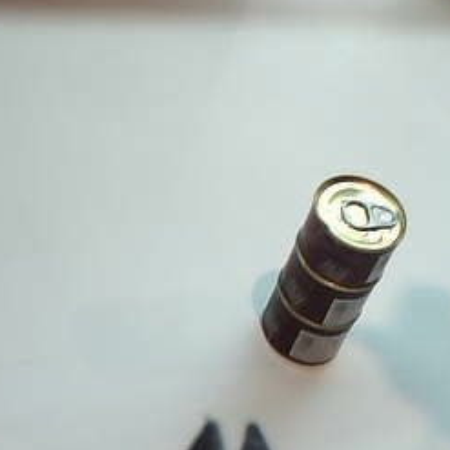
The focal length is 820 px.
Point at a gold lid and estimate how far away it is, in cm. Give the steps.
Location: (361, 214)
Endpoints: (317, 192), (401, 234)
Span in the image = sqrt((401 - 317)^2 + (234 - 192)^2) = 94 px
Physical span ≈ 5.2 cm
Depth = focal length * physical span / span in the image = 820 * 5.2 / 94 = 45.4 cm
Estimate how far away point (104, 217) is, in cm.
53.5
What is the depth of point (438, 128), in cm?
75.5
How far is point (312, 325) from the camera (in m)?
0.474
